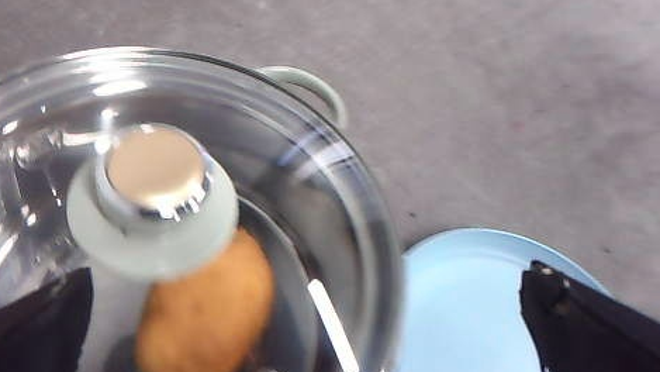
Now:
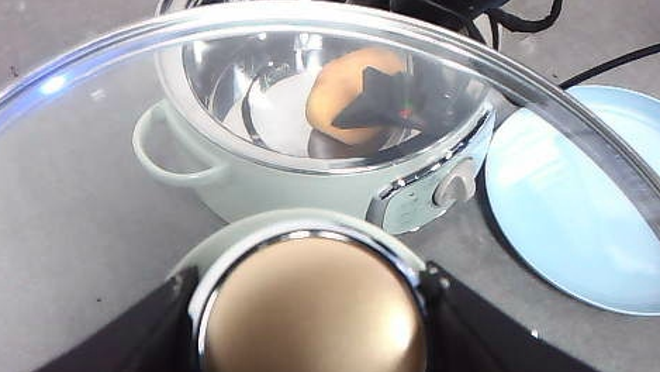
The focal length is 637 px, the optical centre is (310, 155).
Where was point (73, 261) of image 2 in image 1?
out of view
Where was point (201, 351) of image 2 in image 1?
moved
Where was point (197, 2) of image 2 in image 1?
out of view
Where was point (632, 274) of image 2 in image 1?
out of view
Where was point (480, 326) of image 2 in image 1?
on the gripper
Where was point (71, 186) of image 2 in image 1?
out of view
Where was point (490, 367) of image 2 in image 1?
on the gripper
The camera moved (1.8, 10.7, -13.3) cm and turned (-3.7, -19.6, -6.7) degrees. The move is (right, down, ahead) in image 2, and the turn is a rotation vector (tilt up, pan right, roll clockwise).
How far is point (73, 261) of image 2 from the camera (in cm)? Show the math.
Match in image 1: out of view, so can't triangulate
Depth by eye ≈ 50.2 cm
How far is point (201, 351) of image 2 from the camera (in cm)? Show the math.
Match in image 1: it moved, so can't triangulate
Depth by eye ≈ 10.6 cm
